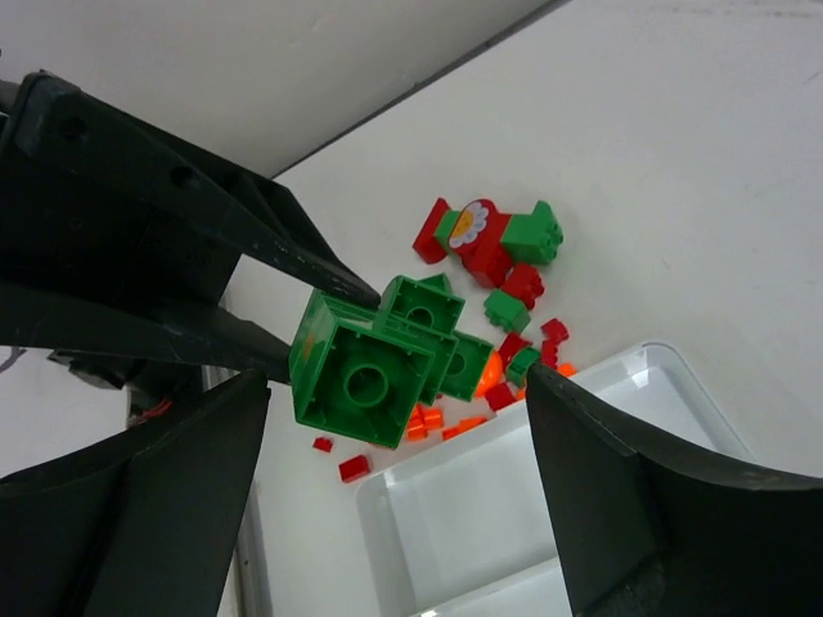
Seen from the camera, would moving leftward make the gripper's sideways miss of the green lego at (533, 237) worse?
yes
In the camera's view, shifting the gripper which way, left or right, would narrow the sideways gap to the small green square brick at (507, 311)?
right
